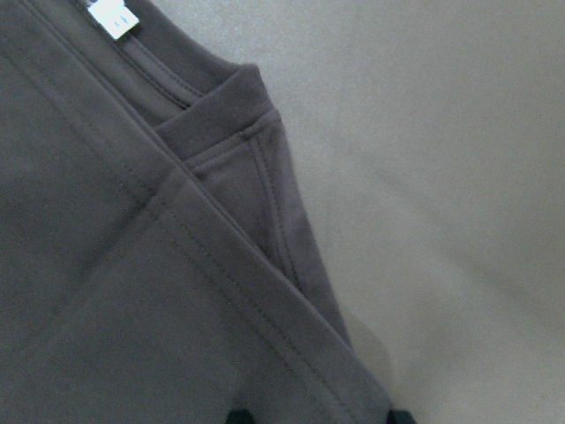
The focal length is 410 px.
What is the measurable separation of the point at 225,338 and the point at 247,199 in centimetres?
5.0

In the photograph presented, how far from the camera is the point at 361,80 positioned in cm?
15.2

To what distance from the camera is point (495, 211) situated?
14.6cm

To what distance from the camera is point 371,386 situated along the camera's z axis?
138mm

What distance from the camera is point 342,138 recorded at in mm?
151

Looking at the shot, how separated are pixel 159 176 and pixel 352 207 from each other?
72 millimetres

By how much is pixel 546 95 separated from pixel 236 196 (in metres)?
0.119

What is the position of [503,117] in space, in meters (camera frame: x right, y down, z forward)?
(0.080, -0.034, 0.149)

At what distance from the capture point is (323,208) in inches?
5.87

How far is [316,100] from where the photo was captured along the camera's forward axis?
0.500 feet

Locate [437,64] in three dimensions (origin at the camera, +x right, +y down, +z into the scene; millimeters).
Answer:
(57, -54, 152)

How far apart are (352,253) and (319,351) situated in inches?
1.42

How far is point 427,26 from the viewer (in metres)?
0.153

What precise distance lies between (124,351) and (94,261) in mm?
34

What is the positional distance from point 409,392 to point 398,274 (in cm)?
4.1

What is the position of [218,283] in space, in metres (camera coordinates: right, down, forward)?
(-0.023, 0.026, 0.147)

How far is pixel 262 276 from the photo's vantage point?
0.145 meters

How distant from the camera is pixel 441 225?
147 mm
